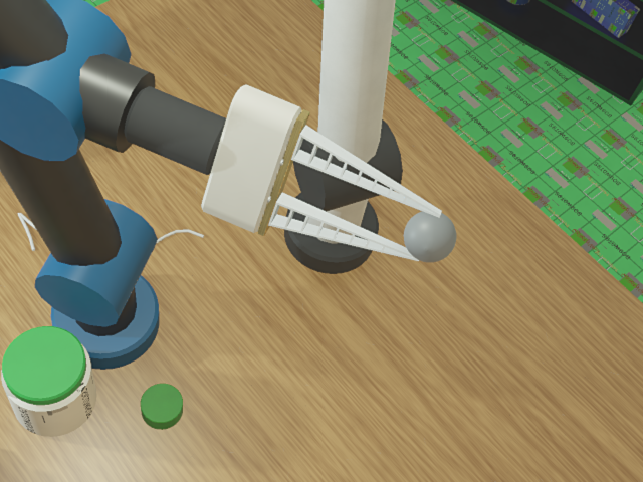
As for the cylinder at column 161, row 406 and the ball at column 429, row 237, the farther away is the cylinder.
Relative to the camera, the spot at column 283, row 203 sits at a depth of 708 mm.
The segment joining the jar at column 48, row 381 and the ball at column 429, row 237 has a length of 414 mm.
